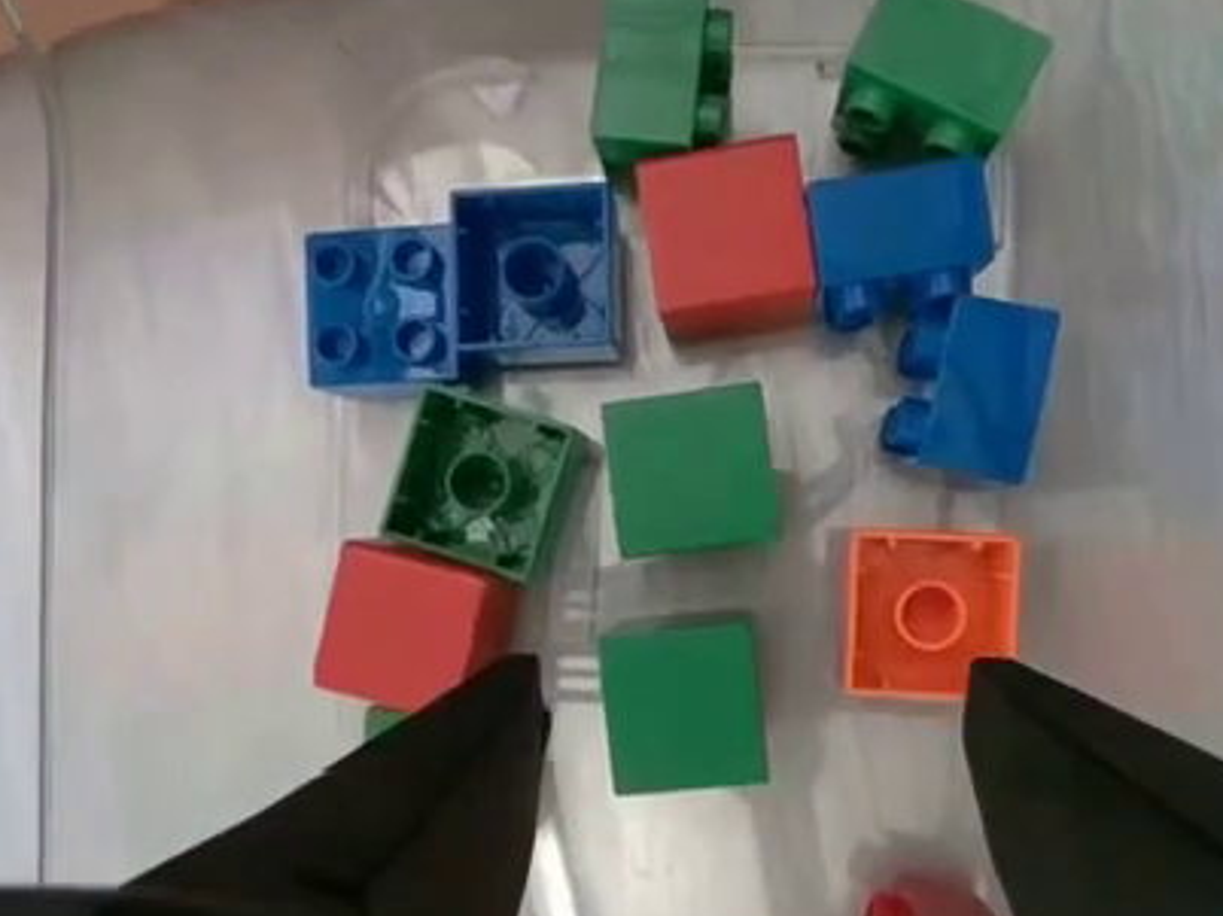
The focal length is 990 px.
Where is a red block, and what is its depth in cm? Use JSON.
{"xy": [728, 226], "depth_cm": 18.6}
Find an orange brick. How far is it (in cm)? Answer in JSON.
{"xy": [929, 579], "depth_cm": 19.0}
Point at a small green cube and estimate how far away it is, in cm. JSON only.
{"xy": [686, 448], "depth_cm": 18.9}
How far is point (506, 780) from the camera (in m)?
0.088
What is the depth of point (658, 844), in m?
0.220
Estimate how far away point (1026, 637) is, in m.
0.212
